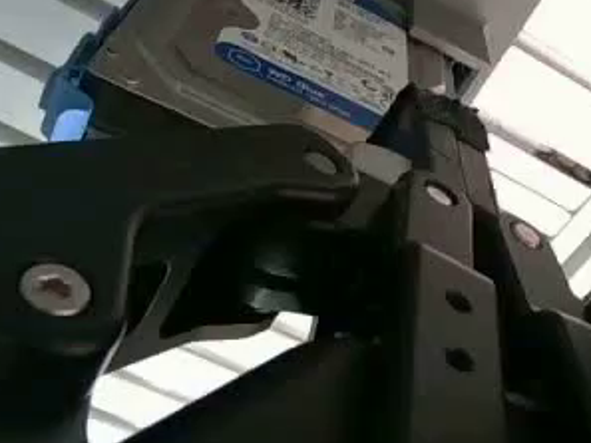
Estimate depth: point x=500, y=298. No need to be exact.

11 centimeters

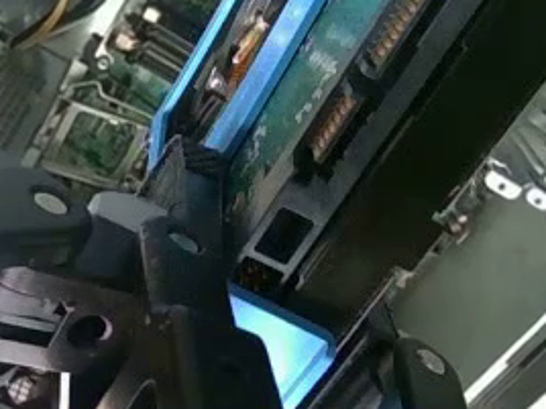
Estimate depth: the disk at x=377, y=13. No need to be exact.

12 centimeters

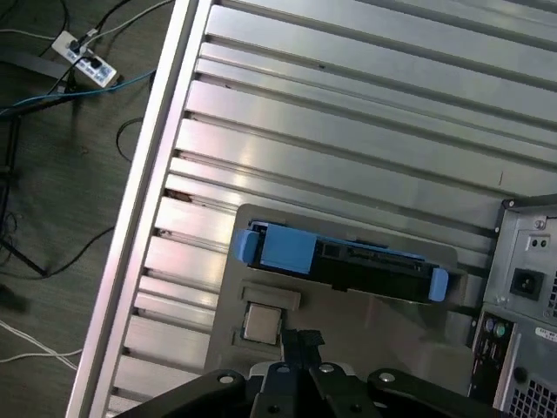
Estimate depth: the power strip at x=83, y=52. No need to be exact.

116 centimeters

